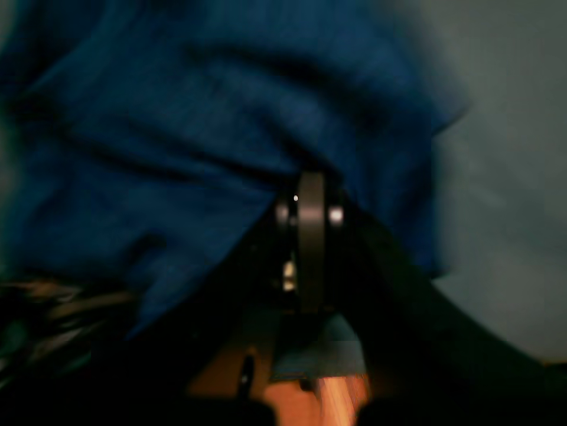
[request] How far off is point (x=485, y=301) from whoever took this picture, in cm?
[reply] The camera is 11.6 cm from point (x=485, y=301).
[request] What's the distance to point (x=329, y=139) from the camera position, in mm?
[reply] Around 126 mm.
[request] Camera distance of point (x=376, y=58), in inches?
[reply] Estimated at 4.7 in.
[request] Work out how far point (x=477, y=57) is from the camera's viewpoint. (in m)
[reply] Roughly 0.118 m from the viewpoint.
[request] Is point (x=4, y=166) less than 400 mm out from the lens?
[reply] yes
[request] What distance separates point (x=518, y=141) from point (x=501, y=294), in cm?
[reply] approx 5.8 cm
